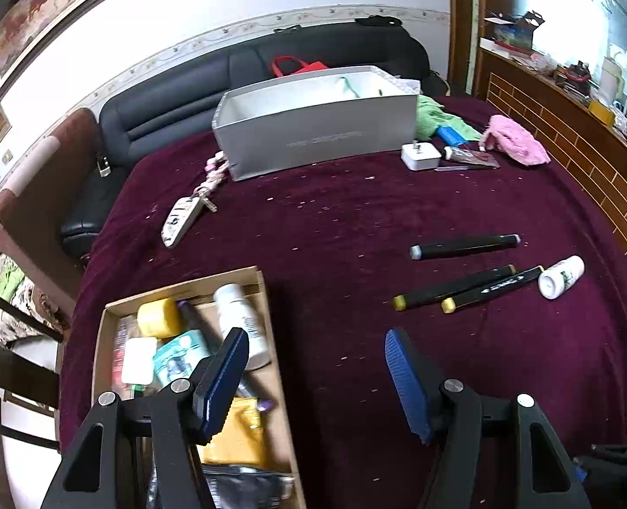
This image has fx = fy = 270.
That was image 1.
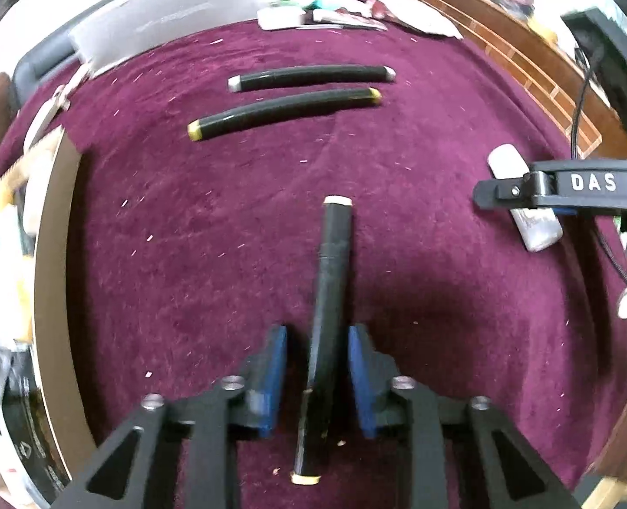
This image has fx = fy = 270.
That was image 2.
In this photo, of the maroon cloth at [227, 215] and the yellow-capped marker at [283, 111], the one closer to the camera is the maroon cloth.
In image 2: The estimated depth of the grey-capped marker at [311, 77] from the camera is 19.2 cm.
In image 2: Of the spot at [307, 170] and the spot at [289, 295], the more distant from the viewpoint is the spot at [307, 170].
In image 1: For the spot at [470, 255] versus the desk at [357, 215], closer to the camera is the spot at [470, 255].
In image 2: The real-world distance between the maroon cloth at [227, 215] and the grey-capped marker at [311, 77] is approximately 14.5 cm.
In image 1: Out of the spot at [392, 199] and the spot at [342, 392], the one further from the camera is the spot at [392, 199].
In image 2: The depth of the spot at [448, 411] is 6.4 cm.
